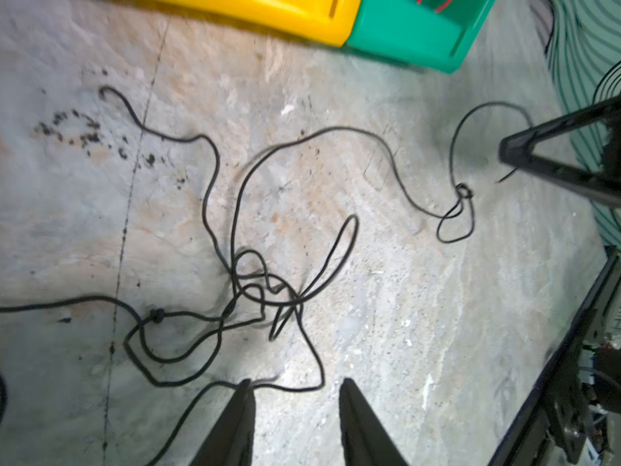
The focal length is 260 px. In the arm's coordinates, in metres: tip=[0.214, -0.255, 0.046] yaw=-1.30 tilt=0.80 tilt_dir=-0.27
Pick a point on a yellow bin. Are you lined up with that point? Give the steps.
Yellow bin: at (318, 20)
Spot straight below the gripper: (253, 364)
Gap right in the picture ≈ 0.019 m
Gap up in the picture ≈ 0.167 m
Picture right, in the arm's axes = (cos(yaw), sin(yaw)) = (cos(-1.30), sin(-1.30)) = (0.267, -0.964)
Picture up, in the arm's axes = (-sin(yaw), cos(yaw)) = (0.964, 0.267)
Move = gap right × picture right + gap up × picture up = 0.019 × (0.267, -0.964) + 0.167 × (0.964, 0.267) = (0.166, 0.026) m
Target = tip + move = (0.214, -0.255) + (0.166, 0.026) = (0.380, -0.229) m
Distance to move = √(0.166² + 0.026²) = 0.168 m
Lined up (within 0.02 m)? 0.168 ≥ 0.02, so no
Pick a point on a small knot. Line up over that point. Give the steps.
Small knot: at (158, 313)
Spot straight below the gripper: (253, 364)
Gap right in the picture ≈ -0.045 m
Gap up in the picture ≈ 0.026 m
Picture right, in the arm's axes = (cos(yaw), sin(yaw)) = (cos(-1.30), sin(-1.30)) = (0.267, -0.964)
Picture up, in the arm's axes = (-sin(yaw), cos(yaw)) = (0.964, 0.267)
Move = gap right × picture right + gap up × picture up = -0.045 × (0.267, -0.964) + 0.026 × (0.964, 0.267) = (0.013, 0.050) m
Target = tip + move = (0.214, -0.255) + (0.013, 0.050) = (0.227, -0.205) m
Distance to move = √(0.013² + 0.050²) = 0.052 m
Lined up before moving (within 0.02 m)? 0.052 ≥ 0.02, so no
